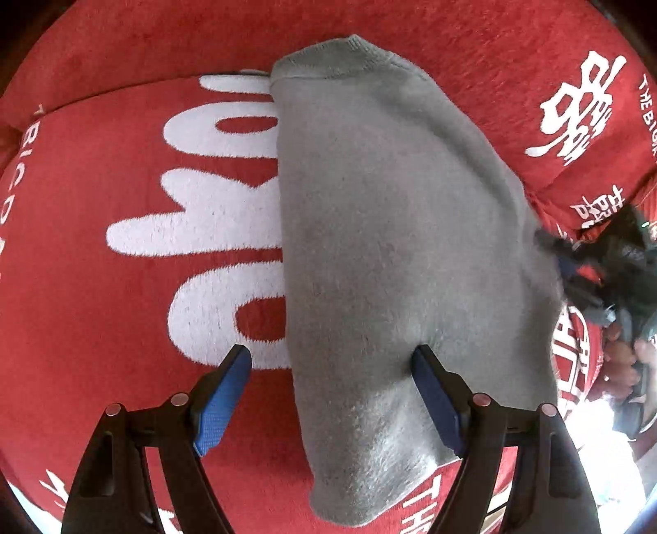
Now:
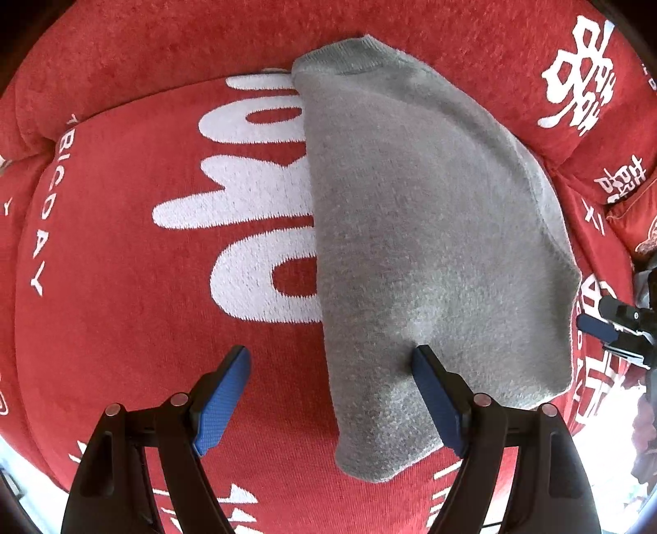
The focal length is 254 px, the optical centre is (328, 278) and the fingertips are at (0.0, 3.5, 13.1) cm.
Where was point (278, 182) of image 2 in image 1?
[245, 206]
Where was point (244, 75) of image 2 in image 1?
[219, 75]
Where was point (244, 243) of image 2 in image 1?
[205, 277]
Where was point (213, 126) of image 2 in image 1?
[179, 132]
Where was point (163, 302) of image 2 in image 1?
[117, 339]
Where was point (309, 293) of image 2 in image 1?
[276, 337]
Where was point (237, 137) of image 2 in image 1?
[204, 148]
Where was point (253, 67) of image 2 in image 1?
[230, 66]
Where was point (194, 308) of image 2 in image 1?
[150, 349]
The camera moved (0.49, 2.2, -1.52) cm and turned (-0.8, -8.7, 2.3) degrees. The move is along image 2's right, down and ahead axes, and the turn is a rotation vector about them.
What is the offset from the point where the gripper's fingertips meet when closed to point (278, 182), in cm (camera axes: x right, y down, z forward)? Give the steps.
In image 1: (245, 206)
Lens distortion: too large to triangulate
Depth ≈ 16.1 cm
Right of the camera ≈ -3.3 cm
Down from the camera ≈ -6.5 cm
Offset = (right, down, depth) - fingertips = (-3.3, -6.5, 16.1) - (0.0, 3.5, 13.1) = (-3.3, -10.0, 3.0) cm
Would closing now pinch that exact spot? no
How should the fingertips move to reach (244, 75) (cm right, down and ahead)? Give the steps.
In image 1: (219, 75)
Lens distortion: too large to triangulate
Depth ≈ 16.5 cm
Right of the camera ≈ -7.5 cm
Down from the camera ≈ -18.3 cm
Offset = (right, down, depth) - fingertips = (-7.5, -18.3, 16.5) - (0.0, 3.5, 13.1) = (-7.5, -21.8, 3.4) cm
Would closing now pinch that exact spot? no
